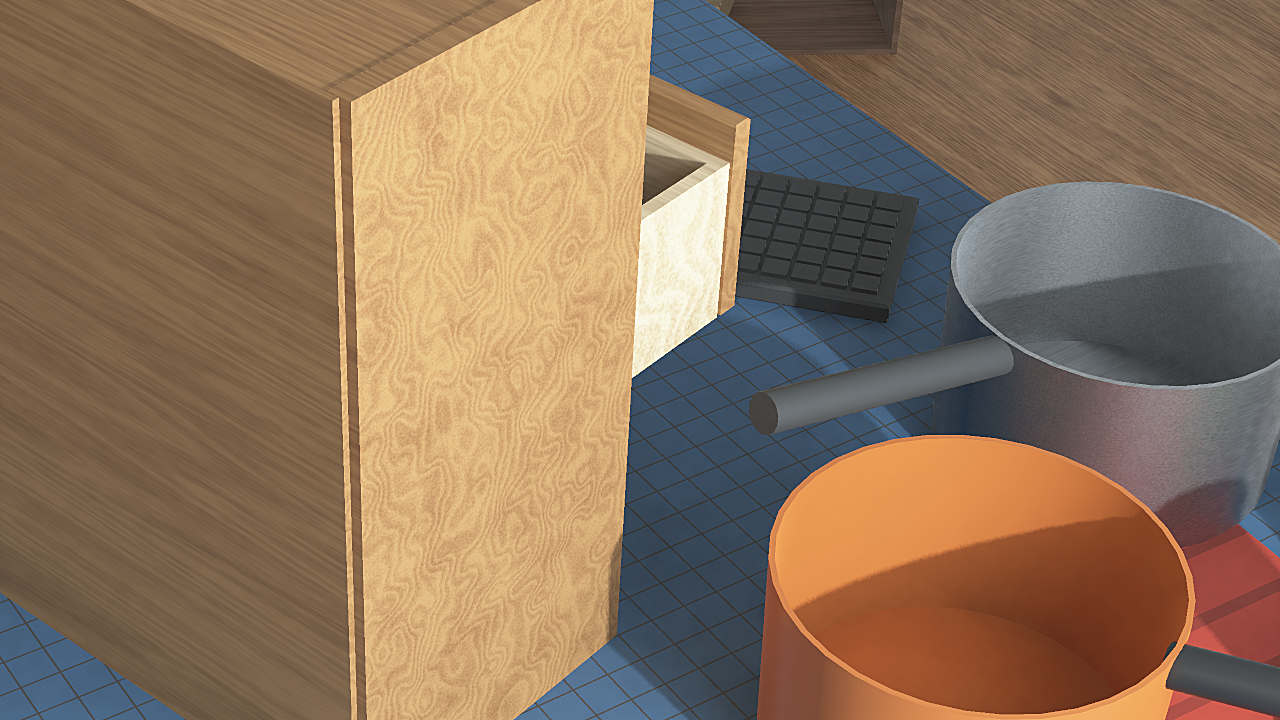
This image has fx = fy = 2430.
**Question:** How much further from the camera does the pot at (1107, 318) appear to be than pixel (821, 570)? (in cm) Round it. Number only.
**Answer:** 24

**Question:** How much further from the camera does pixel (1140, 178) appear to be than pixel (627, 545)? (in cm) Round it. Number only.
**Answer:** 169

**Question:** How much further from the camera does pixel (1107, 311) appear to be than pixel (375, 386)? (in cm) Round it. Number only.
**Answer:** 48

